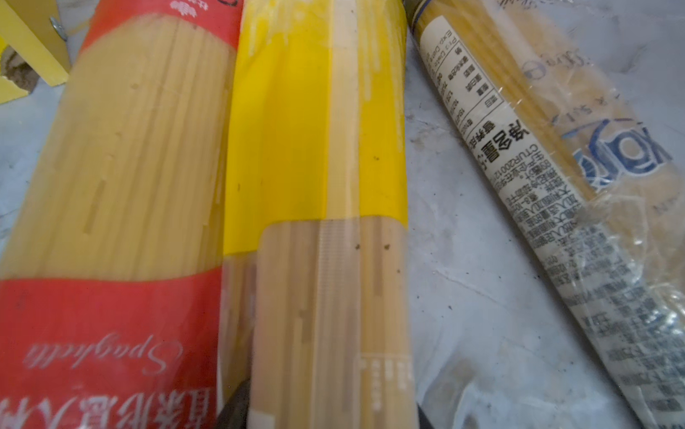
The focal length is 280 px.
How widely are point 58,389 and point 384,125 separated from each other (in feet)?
0.383

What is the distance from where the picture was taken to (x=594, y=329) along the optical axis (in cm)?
10.5

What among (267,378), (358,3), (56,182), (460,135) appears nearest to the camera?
(267,378)

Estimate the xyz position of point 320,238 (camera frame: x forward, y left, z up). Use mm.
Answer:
(77, 6, -6)

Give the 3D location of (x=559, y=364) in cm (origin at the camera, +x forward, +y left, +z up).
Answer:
(11.1, -8.4, -5.4)

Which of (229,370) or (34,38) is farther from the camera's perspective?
(34,38)

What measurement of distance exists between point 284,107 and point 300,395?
0.274 feet

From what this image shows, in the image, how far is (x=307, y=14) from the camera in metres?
0.119

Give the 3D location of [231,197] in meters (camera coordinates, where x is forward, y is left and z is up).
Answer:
(0.099, 0.040, 0.005)

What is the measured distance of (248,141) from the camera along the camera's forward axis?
103 millimetres

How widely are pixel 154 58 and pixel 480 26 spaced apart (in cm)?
14.2

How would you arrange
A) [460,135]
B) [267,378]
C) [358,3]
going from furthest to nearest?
[460,135] > [358,3] > [267,378]

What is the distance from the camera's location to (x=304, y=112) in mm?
98

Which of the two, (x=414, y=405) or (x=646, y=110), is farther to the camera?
(x=646, y=110)

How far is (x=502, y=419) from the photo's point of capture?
0.101 meters

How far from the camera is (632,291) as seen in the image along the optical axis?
0.098 meters

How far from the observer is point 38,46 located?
0.452ft

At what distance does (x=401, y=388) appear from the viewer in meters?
0.061

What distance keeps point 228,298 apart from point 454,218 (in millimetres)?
103

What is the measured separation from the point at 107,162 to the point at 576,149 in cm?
17.2

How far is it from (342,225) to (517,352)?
0.293ft

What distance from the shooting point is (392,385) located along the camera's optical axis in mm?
60
